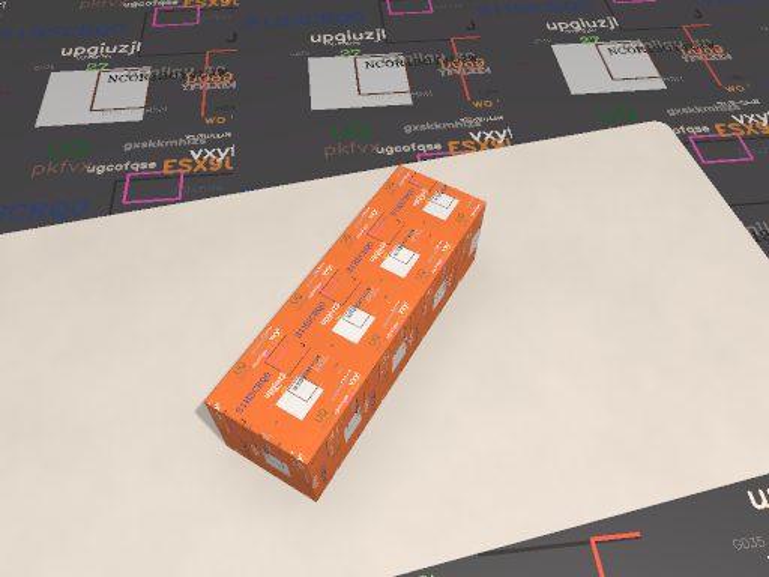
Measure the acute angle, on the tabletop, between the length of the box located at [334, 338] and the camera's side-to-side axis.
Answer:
~59°
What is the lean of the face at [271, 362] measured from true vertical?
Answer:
~90°
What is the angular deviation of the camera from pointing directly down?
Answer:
~35°
